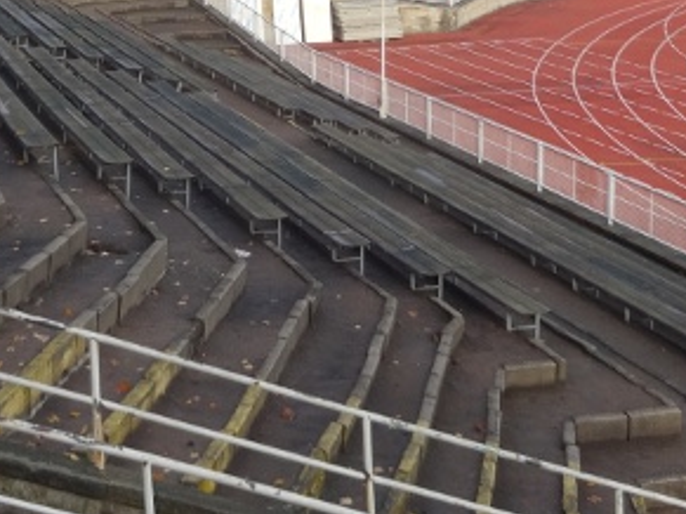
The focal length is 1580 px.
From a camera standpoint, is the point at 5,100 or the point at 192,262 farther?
the point at 5,100

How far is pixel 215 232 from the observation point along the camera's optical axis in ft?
50.5

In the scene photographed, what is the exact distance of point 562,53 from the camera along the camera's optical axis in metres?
41.9

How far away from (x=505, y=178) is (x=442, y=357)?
35.1 ft

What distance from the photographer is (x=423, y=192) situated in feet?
68.9

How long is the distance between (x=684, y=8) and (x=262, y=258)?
120 feet

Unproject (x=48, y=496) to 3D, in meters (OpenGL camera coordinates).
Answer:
(-1.49, -1.21, -7.98)

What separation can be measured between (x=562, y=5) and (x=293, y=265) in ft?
123

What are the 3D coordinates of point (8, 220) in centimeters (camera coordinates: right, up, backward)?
(-288, 31, -1348)

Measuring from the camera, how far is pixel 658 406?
12828 mm

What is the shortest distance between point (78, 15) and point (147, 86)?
8.04 m

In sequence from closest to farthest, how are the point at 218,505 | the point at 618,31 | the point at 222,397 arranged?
the point at 218,505
the point at 222,397
the point at 618,31

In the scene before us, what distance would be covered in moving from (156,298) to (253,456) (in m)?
3.00

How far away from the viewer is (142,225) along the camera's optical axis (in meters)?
14.6

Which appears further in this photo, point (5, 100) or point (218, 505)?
point (5, 100)

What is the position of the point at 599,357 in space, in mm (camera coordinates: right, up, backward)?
(2249, -875, -14186)

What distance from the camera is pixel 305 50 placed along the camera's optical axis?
31.8m

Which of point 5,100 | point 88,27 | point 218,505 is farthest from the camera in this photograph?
point 88,27

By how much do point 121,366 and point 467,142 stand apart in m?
15.0

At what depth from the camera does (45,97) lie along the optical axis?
20.2 meters

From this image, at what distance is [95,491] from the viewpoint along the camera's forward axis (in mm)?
7953

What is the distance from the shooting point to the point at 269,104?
27.0 meters

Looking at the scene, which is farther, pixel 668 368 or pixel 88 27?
pixel 88 27
